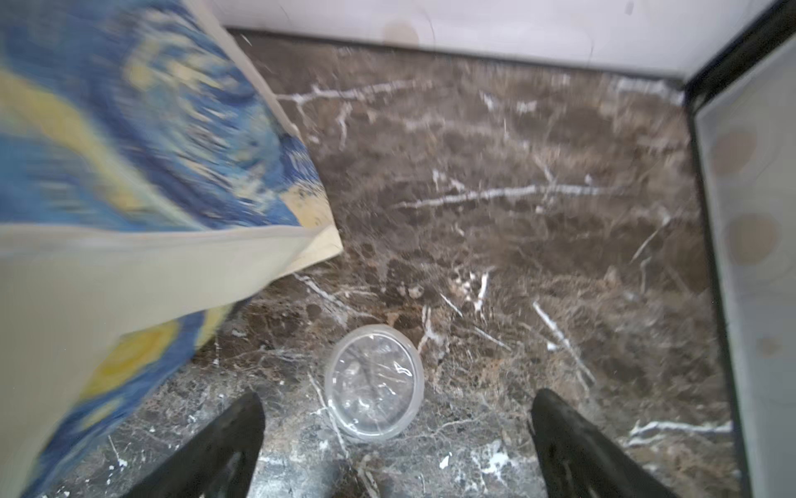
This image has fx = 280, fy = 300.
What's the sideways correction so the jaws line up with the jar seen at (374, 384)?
left by 0.018 metres
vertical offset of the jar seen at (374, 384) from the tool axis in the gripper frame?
down by 0.098 metres
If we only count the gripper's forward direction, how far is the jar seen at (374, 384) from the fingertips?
0.088 metres
